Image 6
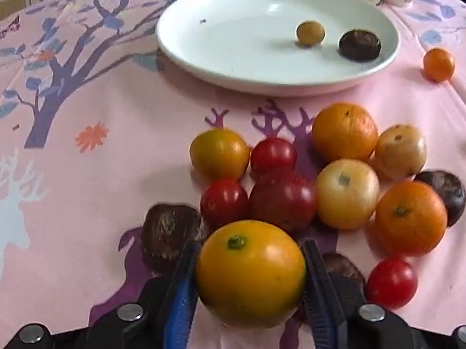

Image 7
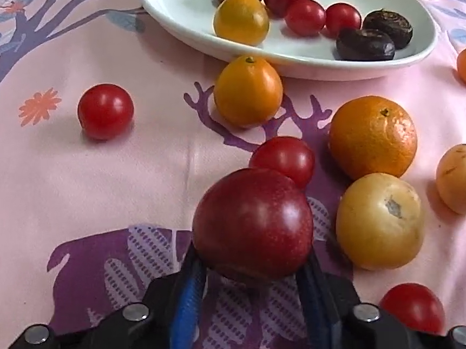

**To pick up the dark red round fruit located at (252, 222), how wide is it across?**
3.8 centimetres.

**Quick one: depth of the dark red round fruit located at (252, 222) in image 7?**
9.6 centimetres.

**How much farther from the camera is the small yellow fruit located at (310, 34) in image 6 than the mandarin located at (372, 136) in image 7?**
18.1 centimetres.

